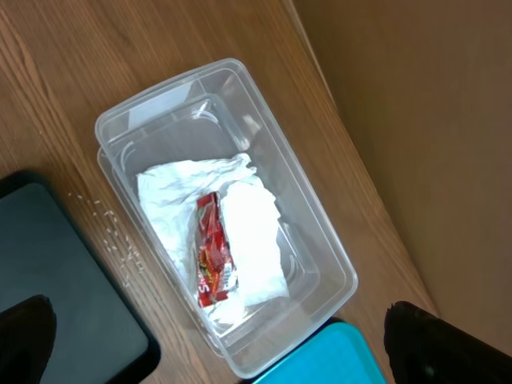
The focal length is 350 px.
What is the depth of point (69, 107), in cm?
42.8
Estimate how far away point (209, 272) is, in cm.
40.5
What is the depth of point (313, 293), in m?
0.490
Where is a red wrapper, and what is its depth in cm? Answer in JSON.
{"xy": [217, 275], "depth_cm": 40.9}
